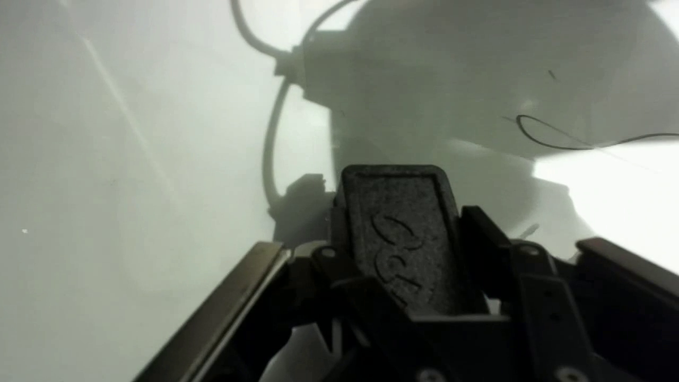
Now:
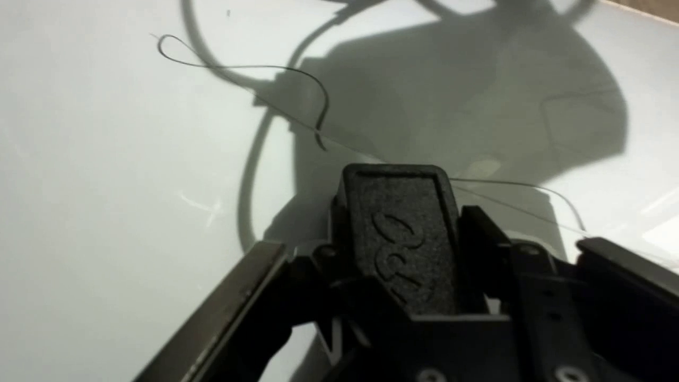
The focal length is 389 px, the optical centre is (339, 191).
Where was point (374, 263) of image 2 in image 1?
moved
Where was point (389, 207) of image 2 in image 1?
moved
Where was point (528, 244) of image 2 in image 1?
on the gripper
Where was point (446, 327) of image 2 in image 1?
on the gripper
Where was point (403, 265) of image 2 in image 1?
moved
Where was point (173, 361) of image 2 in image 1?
on the gripper
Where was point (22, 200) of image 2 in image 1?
hidden
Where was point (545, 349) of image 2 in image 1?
on the gripper
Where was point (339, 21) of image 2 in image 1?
out of view
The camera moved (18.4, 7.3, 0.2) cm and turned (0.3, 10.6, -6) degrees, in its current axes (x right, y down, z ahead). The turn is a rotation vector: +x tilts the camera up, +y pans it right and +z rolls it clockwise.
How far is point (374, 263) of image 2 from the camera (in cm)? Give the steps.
Match in image 1: it moved, so can't triangulate
Depth by eye ≈ 14.7 cm
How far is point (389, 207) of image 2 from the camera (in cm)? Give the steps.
Match in image 1: it moved, so can't triangulate
Depth by eye ≈ 16.1 cm
